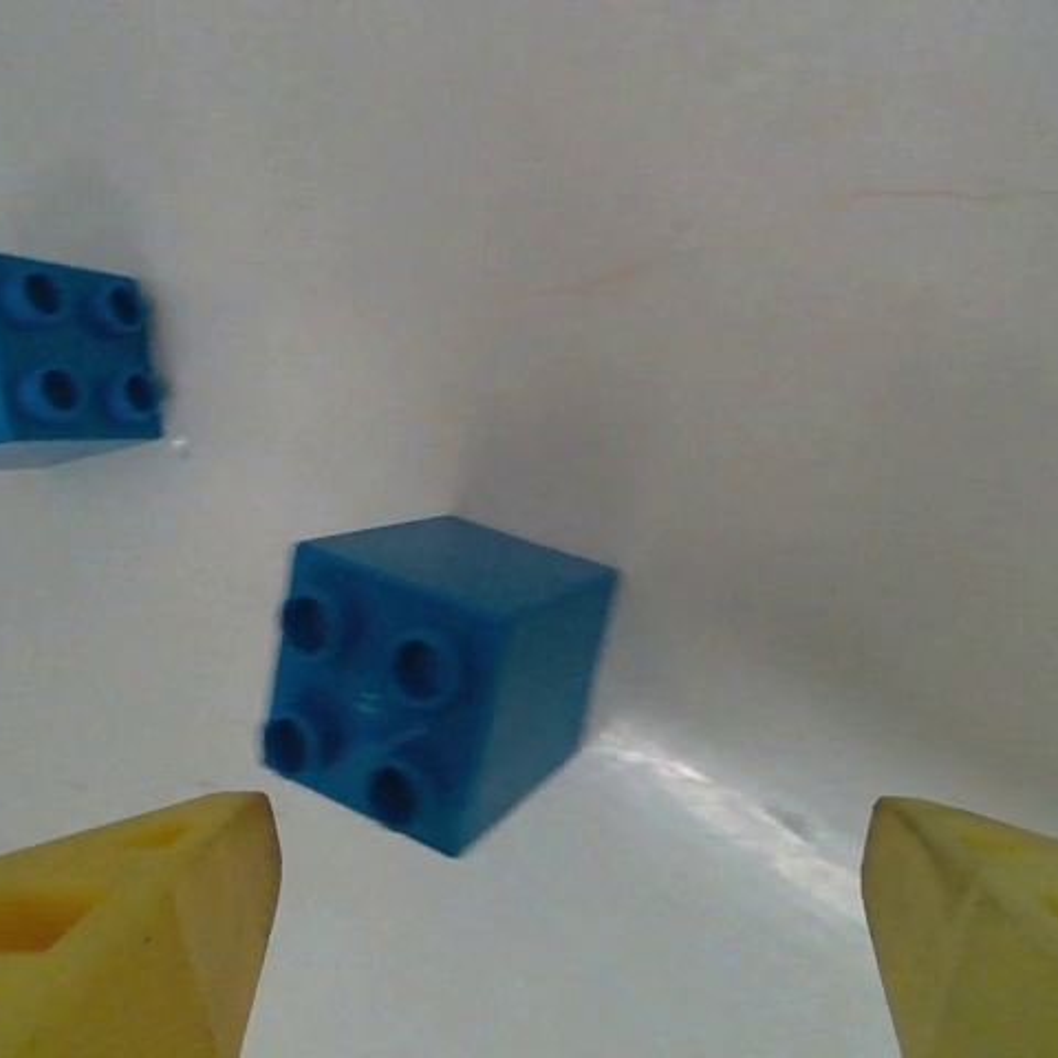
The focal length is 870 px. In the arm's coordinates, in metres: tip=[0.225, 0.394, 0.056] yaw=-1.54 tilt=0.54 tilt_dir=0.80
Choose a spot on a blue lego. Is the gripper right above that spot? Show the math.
Blue lego: pixel (439, 638)
Spot straight below the gripper: (675, 729)
Gap right in the image: about -0.016 m
Gap up in the image: about 0.021 m
Image right, in the arm's axes = (cos(yaw), sin(yaw)) = (cos(-1.54), sin(-1.54)) = (0.031, -1.000)
Image up, in the arm's axes = (-sin(yaw), cos(yaw)) = (1.000, 0.031)
Move = gap right * image right + gap up * image up = -0.016 * (0.031, -1.000) + 0.021 * (1.000, 0.031) = (0.021, 0.017) m
Goal = tip + move = (0.225, 0.394) + (0.021, 0.017) = (0.246, 0.411) m
Length of the move = sqrt(0.021^2 + 0.017^2) = 0.027 m
Lined up (within 0.02 m)? 0.027 >= 0.02, so no
